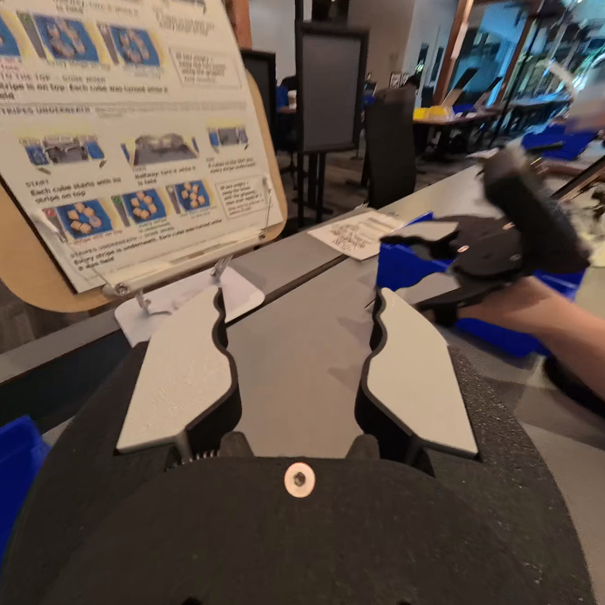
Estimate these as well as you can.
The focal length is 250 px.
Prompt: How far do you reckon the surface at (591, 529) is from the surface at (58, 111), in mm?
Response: 627 millimeters

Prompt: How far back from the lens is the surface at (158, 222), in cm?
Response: 29.9 centimeters

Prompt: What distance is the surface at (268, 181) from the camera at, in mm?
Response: 386 millimeters

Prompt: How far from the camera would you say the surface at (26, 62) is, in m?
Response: 0.216 meters

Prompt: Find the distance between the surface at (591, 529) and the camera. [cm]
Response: 23.7 centimeters

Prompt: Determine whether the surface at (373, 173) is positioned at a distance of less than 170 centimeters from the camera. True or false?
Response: true

